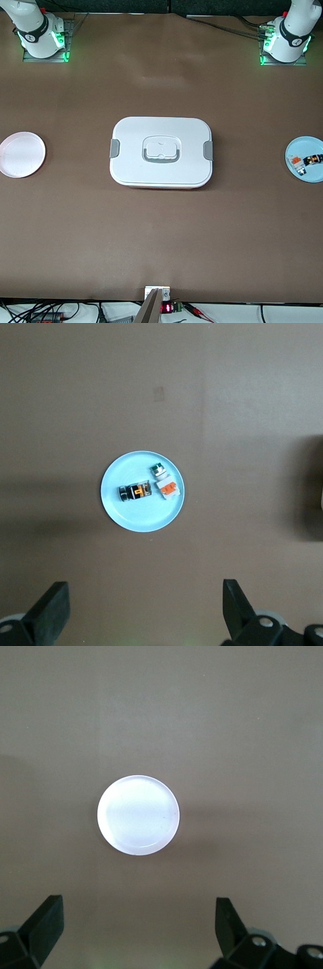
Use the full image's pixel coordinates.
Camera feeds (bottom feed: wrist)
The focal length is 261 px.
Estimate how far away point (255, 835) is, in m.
0.62
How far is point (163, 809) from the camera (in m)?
0.60
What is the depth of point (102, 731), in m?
0.57
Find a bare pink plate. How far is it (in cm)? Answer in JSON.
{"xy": [138, 814], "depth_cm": 60.4}
